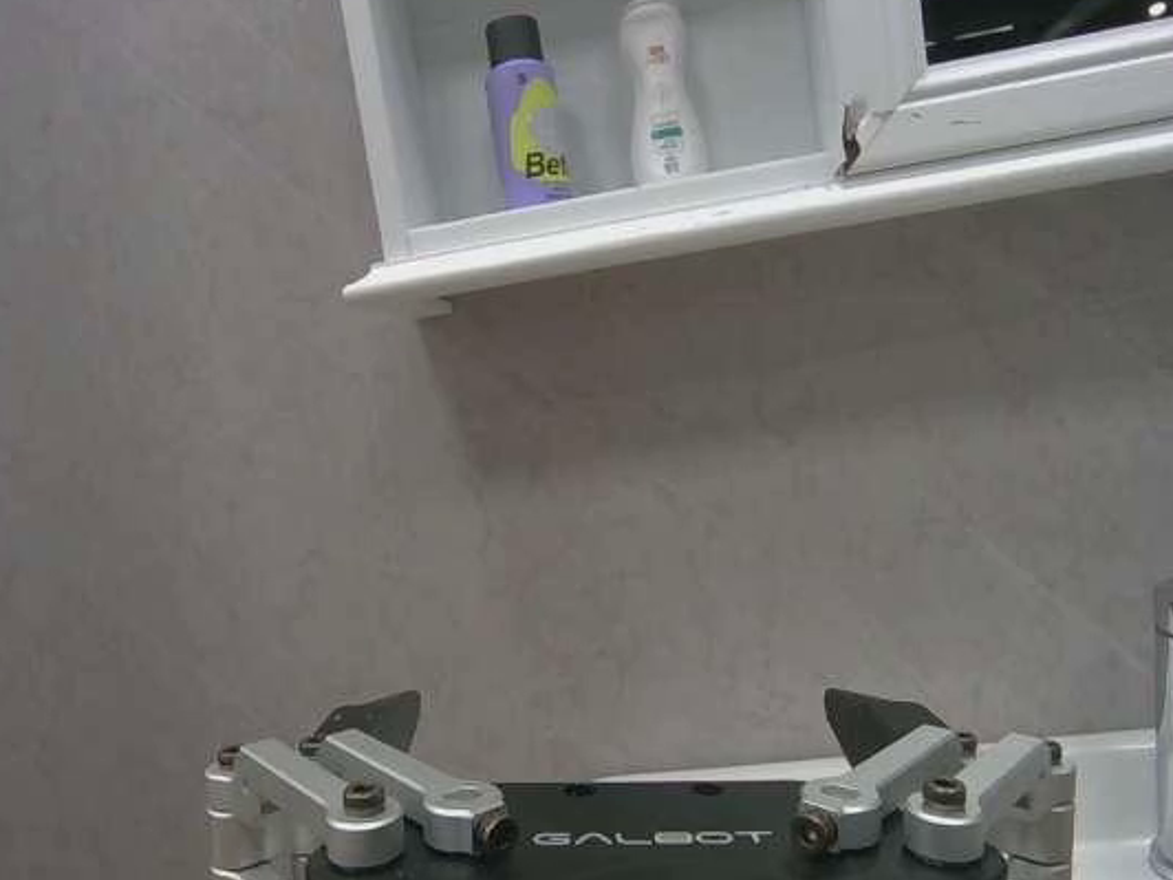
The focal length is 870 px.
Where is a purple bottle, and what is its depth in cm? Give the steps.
Position in the image: (534, 164)
Opposite edges: (507, 18), (540, 203)
Span in pixels = sqrt((540 - 507)**2 + (203 - 18)**2) = 188 px
True span ~ 11.5 cm
Distance = focal length * true span / span in pixels = 870 * 11.5 / 188 = 53.2 cm
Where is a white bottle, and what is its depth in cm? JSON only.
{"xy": [671, 148], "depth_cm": 53.9}
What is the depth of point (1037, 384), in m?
0.582
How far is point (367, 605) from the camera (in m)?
0.674
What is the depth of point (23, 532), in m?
0.708
